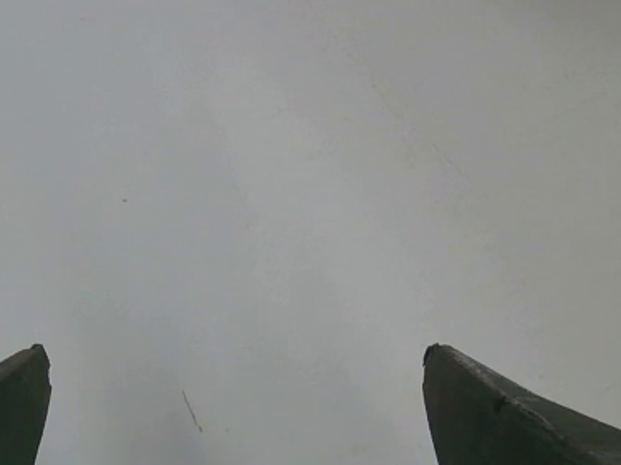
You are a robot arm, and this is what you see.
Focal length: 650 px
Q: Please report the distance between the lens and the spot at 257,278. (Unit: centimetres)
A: About 37.7 centimetres from the camera.
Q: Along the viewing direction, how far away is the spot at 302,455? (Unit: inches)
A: I'd estimate 13.1 inches.
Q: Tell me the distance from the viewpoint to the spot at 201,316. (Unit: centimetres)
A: Close to 37.2 centimetres.
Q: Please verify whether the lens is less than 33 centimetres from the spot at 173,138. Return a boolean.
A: False
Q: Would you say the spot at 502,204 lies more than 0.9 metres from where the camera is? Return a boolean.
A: False
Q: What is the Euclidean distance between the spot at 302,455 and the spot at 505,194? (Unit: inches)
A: That's roughly 7.3 inches.
